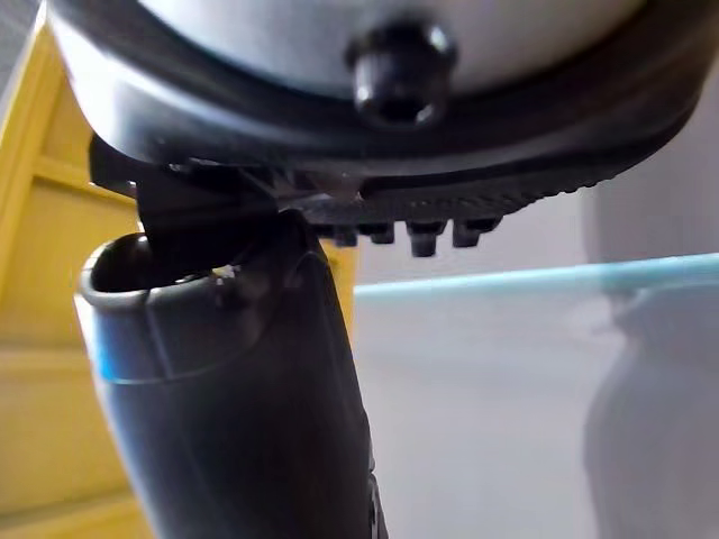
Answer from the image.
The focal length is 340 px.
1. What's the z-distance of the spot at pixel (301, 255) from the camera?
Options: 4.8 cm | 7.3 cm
7.3 cm
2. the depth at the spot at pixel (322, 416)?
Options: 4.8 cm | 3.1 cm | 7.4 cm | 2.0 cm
7.4 cm
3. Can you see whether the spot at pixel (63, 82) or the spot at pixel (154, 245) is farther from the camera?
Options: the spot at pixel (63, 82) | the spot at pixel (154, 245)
the spot at pixel (63, 82)
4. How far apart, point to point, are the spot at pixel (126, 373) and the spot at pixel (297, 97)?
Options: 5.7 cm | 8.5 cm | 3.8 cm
5.7 cm
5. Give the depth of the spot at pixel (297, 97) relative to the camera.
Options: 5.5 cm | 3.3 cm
5.5 cm
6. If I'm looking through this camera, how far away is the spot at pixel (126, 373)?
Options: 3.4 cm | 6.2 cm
6.2 cm
